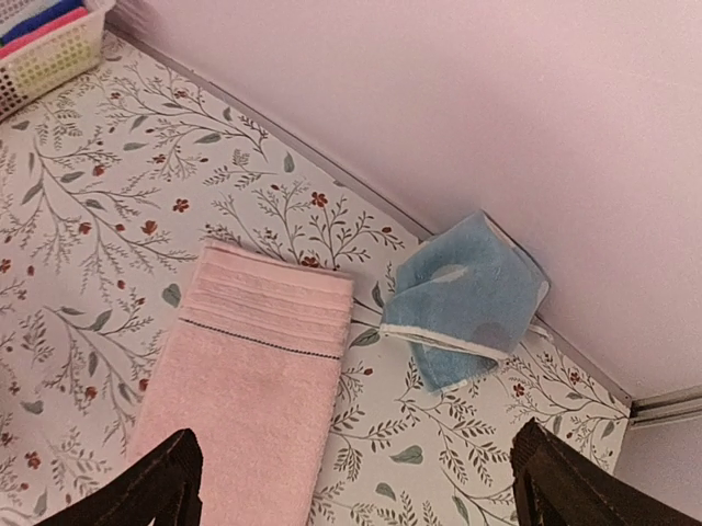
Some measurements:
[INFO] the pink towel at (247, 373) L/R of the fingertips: left
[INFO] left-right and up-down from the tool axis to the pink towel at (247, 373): left by 9 centimetres, down by 13 centimetres
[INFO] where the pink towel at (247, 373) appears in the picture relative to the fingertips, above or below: above
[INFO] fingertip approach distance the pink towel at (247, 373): 17 centimetres
